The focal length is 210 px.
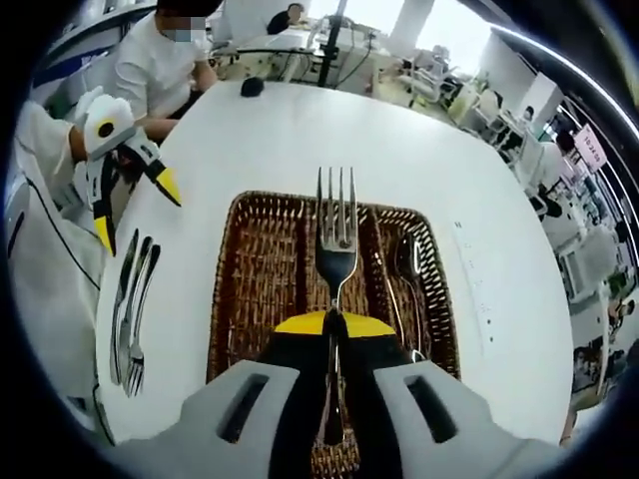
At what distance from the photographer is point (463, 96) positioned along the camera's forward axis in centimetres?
224.0

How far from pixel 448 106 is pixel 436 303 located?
351.7 cm

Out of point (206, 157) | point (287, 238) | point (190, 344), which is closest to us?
point (190, 344)

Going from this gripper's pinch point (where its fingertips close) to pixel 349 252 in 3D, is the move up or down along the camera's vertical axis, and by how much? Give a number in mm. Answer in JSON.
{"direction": "up", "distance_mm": 35}

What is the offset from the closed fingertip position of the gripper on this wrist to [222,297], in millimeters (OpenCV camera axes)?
(-117, 18, 50)

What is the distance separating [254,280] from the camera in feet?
0.725

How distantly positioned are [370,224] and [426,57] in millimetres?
3468

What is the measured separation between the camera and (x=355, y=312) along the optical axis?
0.745 feet

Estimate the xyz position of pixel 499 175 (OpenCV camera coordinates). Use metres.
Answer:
(0.663, -0.185, 0.617)

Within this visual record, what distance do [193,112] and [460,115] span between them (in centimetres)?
325.3

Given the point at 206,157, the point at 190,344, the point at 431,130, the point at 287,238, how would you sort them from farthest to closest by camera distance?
the point at 431,130 → the point at 206,157 → the point at 287,238 → the point at 190,344

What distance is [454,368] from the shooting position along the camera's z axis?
6.79 inches

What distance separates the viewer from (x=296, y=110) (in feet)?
1.530

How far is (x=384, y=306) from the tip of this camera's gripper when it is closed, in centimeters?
11.5

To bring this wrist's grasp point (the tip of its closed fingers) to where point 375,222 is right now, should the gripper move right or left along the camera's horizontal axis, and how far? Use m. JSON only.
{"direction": "right", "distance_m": 0.047}

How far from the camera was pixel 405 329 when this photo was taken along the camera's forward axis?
0.222m

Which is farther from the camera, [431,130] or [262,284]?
[431,130]

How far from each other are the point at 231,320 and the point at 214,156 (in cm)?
27.6

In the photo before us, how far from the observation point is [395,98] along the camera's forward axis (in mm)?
2122

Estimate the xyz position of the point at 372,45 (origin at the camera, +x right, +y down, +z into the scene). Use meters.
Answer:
(0.407, -1.693, 1.463)

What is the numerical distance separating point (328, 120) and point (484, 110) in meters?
2.997

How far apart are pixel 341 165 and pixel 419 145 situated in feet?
0.928

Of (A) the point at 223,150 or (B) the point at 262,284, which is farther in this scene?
(A) the point at 223,150

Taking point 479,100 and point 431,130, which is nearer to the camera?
point 431,130

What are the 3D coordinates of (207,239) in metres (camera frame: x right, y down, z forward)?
(-0.158, 0.021, 0.239)

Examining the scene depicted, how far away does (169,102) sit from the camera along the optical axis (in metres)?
0.515

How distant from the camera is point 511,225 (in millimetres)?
443
